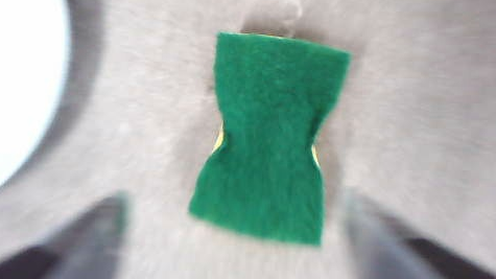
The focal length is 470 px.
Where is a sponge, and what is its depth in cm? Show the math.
Position in the image: (234, 211)
Endpoints: (253, 237), (284, 37)
Apparent size = √((284 - 253)² + (237 - 37)²) = 202 px
True size ≈ 9.7 cm
Distance from the camera = focal length × true size / apparent size = 470 × 9.7 / 202 = 22.6 cm
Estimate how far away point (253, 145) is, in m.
0.228
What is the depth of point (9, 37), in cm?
27.1
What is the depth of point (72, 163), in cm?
26.9
